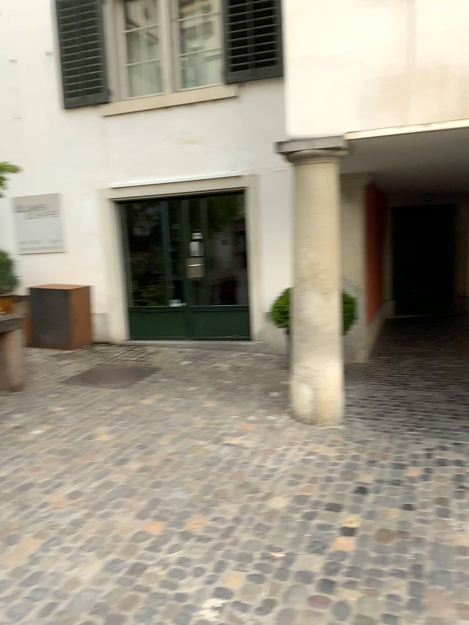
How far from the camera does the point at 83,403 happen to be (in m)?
4.70

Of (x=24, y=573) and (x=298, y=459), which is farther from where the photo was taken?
(x=298, y=459)

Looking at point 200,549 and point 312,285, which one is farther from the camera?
point 312,285

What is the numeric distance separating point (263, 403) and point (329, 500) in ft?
5.70

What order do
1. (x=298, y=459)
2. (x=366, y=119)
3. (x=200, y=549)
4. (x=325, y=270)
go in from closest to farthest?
1. (x=200, y=549)
2. (x=298, y=459)
3. (x=366, y=119)
4. (x=325, y=270)

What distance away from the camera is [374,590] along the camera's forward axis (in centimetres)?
222

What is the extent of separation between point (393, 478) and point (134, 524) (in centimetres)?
159

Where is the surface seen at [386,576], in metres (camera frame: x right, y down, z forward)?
(0.67, 1.18, 2.32)

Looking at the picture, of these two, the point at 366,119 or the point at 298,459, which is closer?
the point at 298,459

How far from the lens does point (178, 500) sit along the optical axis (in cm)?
299

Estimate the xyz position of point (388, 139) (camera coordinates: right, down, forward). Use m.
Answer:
(1.11, -1.24, 3.78)

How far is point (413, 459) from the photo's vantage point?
3.50 m

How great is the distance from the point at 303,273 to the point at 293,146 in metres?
0.96

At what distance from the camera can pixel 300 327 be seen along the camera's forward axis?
4.15 metres

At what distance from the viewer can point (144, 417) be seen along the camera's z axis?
4312mm

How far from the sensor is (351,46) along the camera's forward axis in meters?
3.76

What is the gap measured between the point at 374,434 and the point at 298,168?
2095 mm

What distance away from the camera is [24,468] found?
3.42 meters

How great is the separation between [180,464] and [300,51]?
3.10 meters

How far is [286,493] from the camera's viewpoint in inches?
121

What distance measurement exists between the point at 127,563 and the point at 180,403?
7.48 ft

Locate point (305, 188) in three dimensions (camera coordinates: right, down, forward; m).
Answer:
(0.53, -0.94, 3.98)

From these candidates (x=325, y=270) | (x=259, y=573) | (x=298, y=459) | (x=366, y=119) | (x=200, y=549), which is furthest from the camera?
(x=325, y=270)
